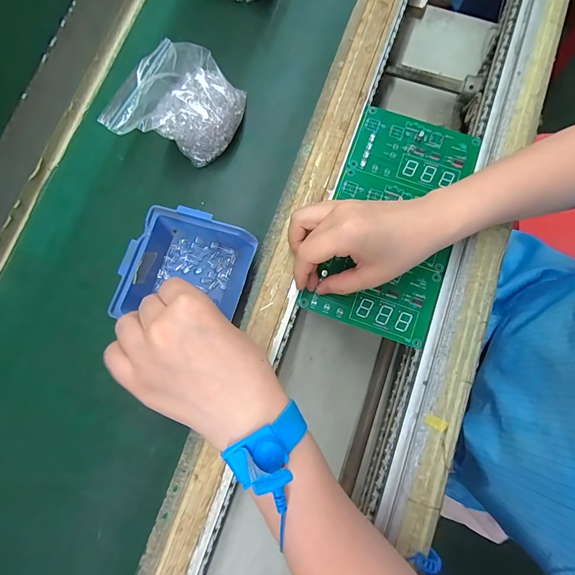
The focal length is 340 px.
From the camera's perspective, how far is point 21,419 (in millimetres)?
297

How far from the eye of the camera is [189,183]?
341 mm

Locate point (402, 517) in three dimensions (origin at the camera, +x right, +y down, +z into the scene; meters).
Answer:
(0.096, 0.192, 0.282)

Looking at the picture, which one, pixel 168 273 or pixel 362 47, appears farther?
pixel 362 47

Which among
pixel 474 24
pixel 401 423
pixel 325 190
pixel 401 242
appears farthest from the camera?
pixel 474 24

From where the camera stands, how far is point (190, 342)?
0.194m

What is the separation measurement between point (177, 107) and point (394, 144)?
21.5 centimetres

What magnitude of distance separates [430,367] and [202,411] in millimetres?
210

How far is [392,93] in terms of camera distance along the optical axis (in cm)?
48.4

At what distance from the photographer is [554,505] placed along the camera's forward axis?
0.679 feet

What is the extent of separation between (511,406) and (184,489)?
0.280m

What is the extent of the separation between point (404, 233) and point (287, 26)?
0.288 meters

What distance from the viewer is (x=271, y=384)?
0.208 meters

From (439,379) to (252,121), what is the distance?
0.312 m

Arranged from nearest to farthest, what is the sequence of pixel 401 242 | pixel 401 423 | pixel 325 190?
pixel 401 242, pixel 401 423, pixel 325 190

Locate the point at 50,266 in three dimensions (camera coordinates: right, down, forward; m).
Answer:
(-0.227, -0.020, 0.324)

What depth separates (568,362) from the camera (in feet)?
0.761

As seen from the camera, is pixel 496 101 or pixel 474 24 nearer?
pixel 496 101

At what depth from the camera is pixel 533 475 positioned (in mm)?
227

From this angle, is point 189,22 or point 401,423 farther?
point 189,22

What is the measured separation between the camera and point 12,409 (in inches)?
11.83

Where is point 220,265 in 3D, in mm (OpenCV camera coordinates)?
(-64, -21, 320)

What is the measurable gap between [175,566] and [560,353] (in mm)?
338
